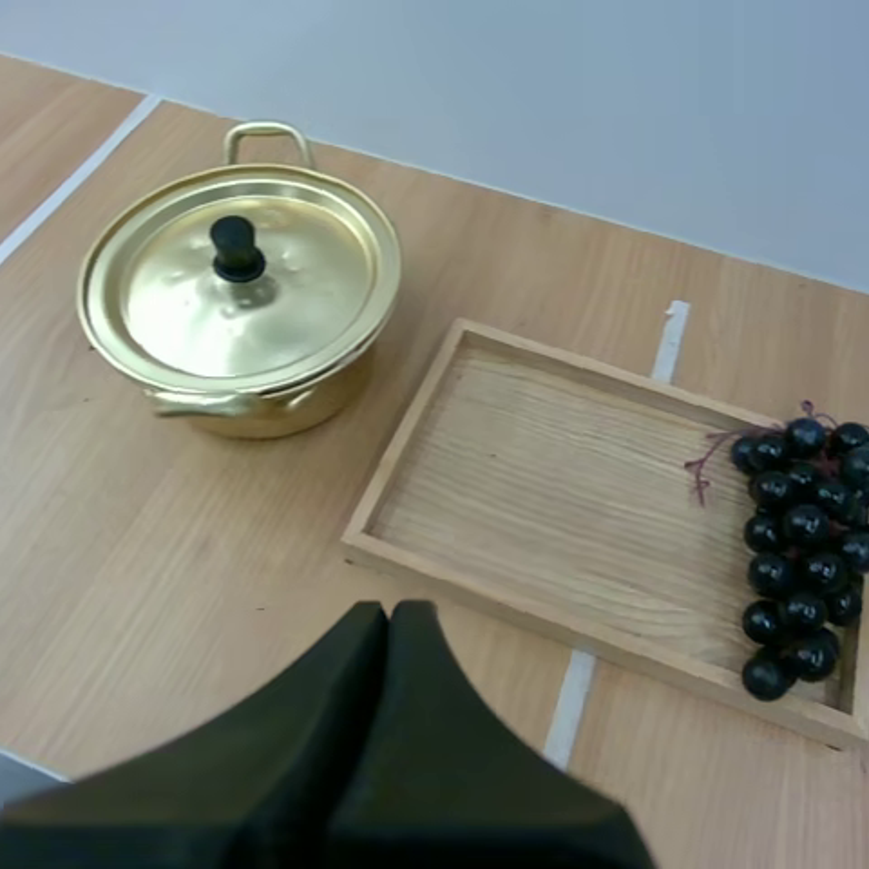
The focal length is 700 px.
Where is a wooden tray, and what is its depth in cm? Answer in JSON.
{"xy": [506, 489], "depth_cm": 38.9}
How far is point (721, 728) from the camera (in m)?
0.334
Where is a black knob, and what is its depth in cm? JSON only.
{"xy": [238, 250], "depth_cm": 35.6}
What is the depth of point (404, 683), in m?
0.087
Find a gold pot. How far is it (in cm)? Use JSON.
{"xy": [180, 390], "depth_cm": 32.9}
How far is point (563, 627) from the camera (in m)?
0.337
